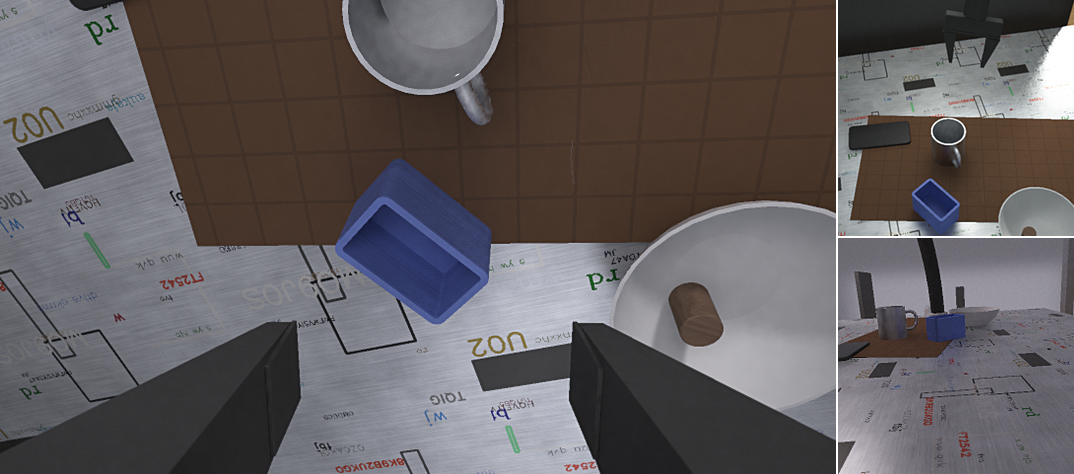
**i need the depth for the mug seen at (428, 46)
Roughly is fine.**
~42 centimeters

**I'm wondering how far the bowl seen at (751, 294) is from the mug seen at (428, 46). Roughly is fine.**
~31 centimeters

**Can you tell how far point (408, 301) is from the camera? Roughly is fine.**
~46 centimeters

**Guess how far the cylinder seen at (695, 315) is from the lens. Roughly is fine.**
~45 centimeters

